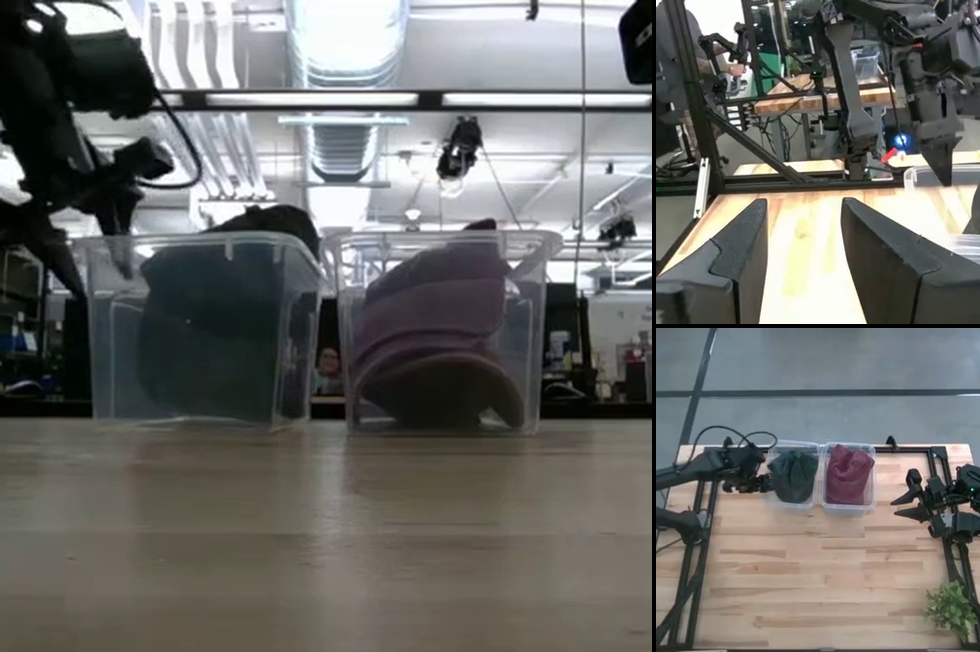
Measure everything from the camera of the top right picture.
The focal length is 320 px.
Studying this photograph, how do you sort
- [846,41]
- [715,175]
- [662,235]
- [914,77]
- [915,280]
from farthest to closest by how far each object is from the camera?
[662,235], [715,175], [846,41], [914,77], [915,280]

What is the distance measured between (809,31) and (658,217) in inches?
89.84

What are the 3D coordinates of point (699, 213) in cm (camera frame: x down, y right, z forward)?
(12.4, -28.4, 72.1)

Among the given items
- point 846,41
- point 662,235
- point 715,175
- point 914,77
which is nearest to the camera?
point 914,77

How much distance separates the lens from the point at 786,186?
2.599ft

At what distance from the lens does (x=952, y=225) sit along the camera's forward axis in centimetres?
61.6

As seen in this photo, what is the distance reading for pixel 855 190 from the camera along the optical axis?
76.6 cm

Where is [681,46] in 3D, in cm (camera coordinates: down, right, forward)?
(-25.9, -30.4, 66.6)

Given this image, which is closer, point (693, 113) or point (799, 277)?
point (799, 277)

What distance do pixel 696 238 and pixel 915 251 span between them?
0.65m

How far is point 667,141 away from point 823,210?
3.35 meters

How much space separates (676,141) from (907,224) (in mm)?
3527

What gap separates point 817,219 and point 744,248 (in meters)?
0.61

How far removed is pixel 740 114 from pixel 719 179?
1.18m

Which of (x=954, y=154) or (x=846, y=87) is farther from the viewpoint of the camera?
(x=954, y=154)

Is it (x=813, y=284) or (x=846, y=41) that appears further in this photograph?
(x=846, y=41)

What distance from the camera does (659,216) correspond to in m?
2.45

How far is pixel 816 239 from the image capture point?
1.993 ft

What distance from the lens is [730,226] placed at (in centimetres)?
8.0

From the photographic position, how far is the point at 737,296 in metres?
0.06

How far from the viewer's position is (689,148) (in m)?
3.27

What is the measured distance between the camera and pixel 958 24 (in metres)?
0.41

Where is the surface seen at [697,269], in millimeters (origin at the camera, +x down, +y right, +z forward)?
(21, -24, 59)
